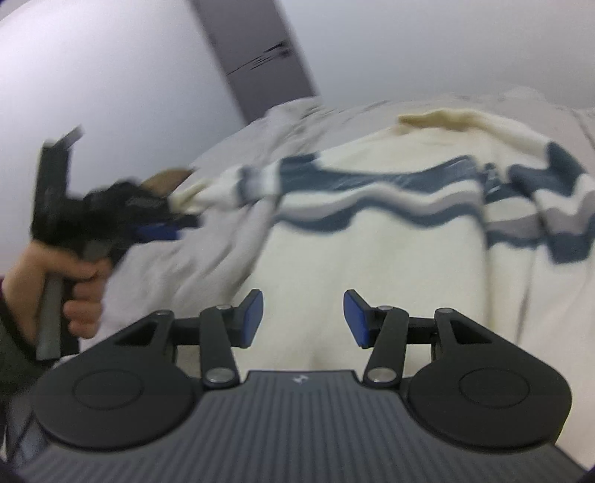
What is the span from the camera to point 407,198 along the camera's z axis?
1.094ft

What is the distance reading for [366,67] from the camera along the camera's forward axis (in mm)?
1239

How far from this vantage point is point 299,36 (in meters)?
1.355

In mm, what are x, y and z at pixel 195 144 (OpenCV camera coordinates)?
(-915, -759, 2120)

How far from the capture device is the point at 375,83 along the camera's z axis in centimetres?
127.0

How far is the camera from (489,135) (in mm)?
407

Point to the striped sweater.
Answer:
[372, 237]

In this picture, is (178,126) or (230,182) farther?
(178,126)

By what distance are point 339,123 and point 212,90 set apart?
1725 mm

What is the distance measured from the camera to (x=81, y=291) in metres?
0.202

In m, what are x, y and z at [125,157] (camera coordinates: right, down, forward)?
(-1.361, -0.586, 1.736)

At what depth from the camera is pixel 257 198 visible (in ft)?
1.804

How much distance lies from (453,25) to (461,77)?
24.2cm

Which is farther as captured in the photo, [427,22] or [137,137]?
[137,137]

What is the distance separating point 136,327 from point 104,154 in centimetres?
219.6

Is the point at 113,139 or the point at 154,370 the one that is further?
the point at 113,139

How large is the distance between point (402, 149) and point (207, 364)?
52.8 cm

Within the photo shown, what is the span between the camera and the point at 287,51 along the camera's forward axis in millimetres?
1506
